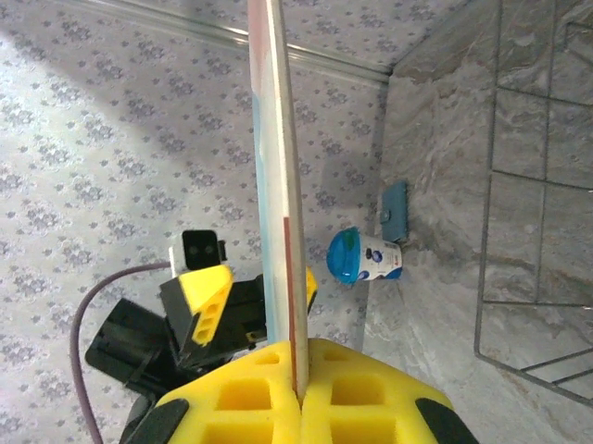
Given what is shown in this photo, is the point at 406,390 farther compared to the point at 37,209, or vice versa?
the point at 37,209

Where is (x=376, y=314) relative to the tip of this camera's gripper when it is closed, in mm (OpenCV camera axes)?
(150, 140, 599)

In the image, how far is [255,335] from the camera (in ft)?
1.149

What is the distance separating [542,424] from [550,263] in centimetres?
16.1

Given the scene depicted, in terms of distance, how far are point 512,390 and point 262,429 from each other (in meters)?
0.439

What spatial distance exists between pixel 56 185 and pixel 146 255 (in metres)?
0.199

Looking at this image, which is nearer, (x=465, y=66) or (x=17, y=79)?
(x=465, y=66)

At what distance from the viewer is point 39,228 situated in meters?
0.628

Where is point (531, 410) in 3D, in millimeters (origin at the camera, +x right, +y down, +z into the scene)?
(241, 194, 370)

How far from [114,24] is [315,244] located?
57.8cm

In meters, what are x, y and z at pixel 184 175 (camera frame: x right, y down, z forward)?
(-0.219, -0.092, 0.701)

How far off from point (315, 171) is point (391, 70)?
28.4 cm

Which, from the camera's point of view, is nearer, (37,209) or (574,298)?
(574,298)

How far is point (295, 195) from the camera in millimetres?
67

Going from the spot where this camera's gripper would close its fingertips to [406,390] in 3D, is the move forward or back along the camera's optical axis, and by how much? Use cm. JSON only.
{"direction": "back", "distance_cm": 2.8}

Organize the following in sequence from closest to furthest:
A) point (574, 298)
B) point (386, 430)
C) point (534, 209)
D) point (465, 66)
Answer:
point (386, 430), point (574, 298), point (534, 209), point (465, 66)

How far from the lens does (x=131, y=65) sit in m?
0.683

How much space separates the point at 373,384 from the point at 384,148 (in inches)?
28.41

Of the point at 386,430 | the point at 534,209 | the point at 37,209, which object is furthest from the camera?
the point at 37,209

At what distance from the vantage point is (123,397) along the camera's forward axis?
0.642 metres

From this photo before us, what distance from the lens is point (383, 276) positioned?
62.2 cm

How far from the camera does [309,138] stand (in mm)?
776

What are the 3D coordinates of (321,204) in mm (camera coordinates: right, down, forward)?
(52, -38, 778)

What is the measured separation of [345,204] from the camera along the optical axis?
79.3 centimetres

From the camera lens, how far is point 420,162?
0.620 m

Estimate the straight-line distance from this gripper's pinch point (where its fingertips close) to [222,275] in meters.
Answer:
0.188

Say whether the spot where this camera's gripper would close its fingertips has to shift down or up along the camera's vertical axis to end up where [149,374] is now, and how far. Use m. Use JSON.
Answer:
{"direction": "down", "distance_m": 0.122}
